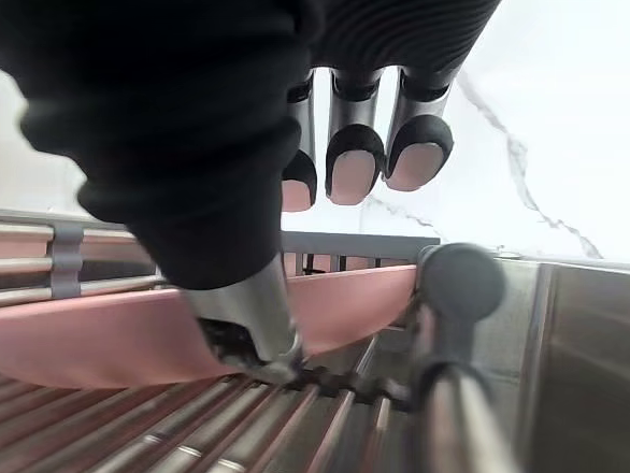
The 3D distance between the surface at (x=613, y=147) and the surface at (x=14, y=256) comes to fifty-six centimetres.
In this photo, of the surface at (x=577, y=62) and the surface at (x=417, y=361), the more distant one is the surface at (x=577, y=62).
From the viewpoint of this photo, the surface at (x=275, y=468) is ten centimetres away.
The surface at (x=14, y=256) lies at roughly sixteen centimetres from the camera.
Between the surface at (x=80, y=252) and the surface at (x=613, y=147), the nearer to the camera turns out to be the surface at (x=80, y=252).
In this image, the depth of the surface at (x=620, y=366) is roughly fourteen centimetres.
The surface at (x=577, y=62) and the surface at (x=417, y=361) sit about forty-six centimetres from each other.
